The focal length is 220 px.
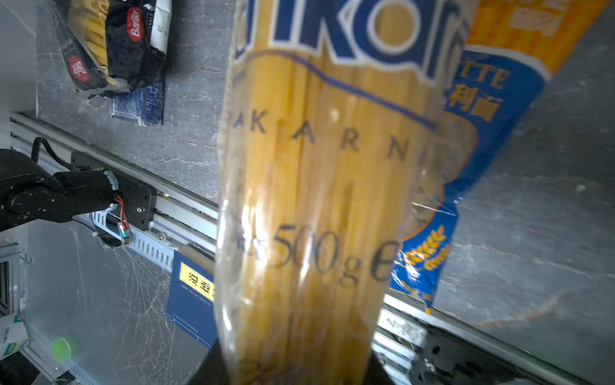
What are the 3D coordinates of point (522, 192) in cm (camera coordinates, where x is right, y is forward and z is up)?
(20.9, 19.7, 0.0)

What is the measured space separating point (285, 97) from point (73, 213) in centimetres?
41.1

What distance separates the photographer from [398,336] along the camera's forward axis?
0.250m

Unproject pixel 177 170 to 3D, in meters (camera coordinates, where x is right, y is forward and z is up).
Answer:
(-0.176, 0.326, 0.031)

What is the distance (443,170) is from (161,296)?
0.434 m

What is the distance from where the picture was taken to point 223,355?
0.063 metres

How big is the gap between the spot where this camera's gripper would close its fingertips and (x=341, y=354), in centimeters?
4.1

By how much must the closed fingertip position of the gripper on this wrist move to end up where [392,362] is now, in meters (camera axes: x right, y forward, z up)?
(0.119, 0.162, -0.139)

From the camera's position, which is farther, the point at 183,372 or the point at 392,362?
the point at 183,372

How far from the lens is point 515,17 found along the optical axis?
0.148m

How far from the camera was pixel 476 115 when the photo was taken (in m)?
0.155

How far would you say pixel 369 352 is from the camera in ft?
0.200

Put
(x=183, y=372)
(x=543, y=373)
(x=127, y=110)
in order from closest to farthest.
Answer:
(x=543, y=373) → (x=127, y=110) → (x=183, y=372)

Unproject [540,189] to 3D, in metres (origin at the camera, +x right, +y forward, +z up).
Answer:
(0.221, 0.192, 0.003)

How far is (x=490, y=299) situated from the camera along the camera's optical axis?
0.216 m

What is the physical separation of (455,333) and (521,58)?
0.792 ft

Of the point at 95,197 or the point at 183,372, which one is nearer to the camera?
the point at 95,197

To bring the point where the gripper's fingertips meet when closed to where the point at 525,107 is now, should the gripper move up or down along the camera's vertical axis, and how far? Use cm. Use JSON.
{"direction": "up", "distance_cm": 10.7}

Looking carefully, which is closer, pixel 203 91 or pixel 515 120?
pixel 515 120

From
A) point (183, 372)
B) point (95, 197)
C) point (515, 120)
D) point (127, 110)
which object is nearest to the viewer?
point (515, 120)

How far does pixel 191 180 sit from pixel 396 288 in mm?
292

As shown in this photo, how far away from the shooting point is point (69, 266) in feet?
1.462

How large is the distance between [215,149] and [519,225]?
13.58 inches

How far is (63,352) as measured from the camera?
502mm

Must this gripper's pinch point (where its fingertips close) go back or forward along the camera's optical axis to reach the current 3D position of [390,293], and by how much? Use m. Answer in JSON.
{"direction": "forward", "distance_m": 0.153}

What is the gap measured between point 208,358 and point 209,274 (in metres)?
0.262

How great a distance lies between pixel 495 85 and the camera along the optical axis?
15.0 cm
